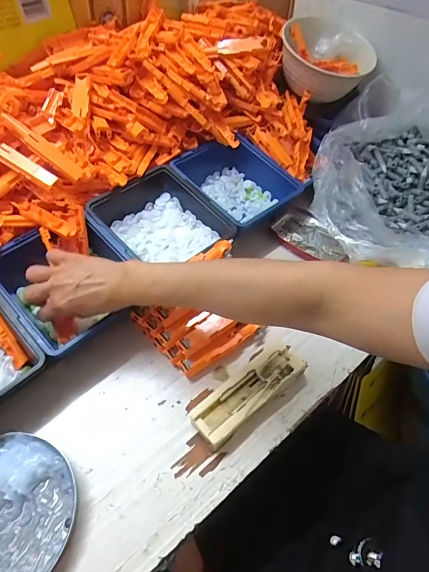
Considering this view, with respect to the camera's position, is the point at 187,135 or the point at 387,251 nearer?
the point at 387,251

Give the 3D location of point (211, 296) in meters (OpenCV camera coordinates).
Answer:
(-0.003, 0.010, 0.366)

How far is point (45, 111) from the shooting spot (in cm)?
54.1

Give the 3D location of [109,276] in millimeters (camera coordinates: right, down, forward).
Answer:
(-113, -10, 403)

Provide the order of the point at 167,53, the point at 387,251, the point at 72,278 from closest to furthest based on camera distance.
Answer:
the point at 72,278 → the point at 387,251 → the point at 167,53

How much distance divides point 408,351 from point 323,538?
252mm

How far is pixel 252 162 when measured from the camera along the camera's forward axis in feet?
2.056

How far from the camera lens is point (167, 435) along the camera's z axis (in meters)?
0.406

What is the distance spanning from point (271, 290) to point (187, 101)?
0.381m

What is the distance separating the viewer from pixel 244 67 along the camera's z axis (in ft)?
1.957

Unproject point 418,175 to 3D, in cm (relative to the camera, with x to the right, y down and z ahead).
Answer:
(33.6, -18.2, 62.3)

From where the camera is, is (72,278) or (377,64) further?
(377,64)

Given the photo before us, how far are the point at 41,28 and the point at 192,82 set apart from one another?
23.8 centimetres

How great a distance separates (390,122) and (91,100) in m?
0.482

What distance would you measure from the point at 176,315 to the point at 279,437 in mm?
174

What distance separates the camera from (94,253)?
0.524 meters

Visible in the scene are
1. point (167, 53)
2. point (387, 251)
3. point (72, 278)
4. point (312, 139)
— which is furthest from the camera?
point (312, 139)

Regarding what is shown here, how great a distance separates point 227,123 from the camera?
61.3 cm

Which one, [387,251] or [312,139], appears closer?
[387,251]

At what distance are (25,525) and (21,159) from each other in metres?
0.406

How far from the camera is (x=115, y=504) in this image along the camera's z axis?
0.365m

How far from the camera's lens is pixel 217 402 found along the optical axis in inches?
16.23

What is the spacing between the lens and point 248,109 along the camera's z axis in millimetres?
632
